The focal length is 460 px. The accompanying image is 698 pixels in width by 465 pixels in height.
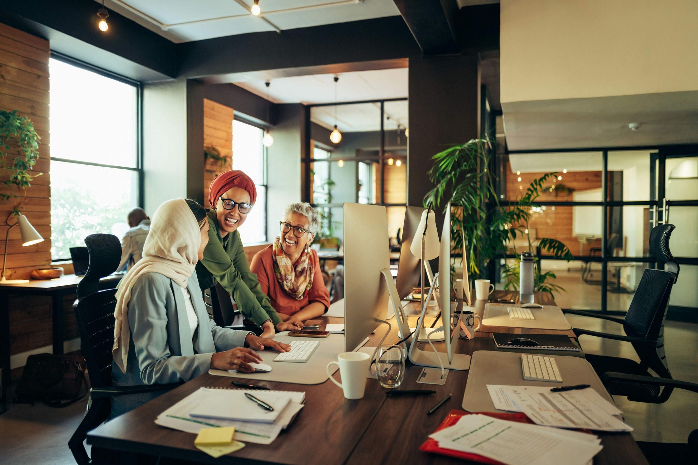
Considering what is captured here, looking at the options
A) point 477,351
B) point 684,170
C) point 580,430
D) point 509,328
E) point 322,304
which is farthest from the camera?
point 684,170

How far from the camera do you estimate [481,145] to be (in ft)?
13.8

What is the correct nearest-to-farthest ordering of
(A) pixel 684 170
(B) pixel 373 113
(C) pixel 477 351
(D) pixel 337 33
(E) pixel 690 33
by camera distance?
1. (C) pixel 477 351
2. (E) pixel 690 33
3. (D) pixel 337 33
4. (A) pixel 684 170
5. (B) pixel 373 113

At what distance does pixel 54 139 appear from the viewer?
4.36 meters

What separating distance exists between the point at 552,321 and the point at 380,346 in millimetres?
1160

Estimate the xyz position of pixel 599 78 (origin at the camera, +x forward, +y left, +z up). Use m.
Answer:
(3.64, -2.00, 1.23)

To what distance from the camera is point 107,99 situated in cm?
509

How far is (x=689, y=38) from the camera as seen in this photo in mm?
3422

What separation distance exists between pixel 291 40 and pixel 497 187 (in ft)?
11.5

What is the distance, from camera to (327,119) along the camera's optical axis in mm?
8844

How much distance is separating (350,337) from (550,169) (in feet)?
21.1

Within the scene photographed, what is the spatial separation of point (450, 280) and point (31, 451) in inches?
103

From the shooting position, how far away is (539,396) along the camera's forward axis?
4.20ft

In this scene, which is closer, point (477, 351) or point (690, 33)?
point (477, 351)

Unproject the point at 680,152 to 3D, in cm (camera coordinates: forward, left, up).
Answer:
(593, -430, 105)

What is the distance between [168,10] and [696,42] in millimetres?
4497

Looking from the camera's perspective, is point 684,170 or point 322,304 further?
point 684,170

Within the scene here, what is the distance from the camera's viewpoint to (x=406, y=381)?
144 cm

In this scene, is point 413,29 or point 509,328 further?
point 413,29

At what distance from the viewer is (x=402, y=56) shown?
15.0 feet

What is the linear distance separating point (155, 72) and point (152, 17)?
695 mm

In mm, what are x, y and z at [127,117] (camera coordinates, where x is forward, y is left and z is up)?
(5375, 2608, 1361)

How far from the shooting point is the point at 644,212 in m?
6.09
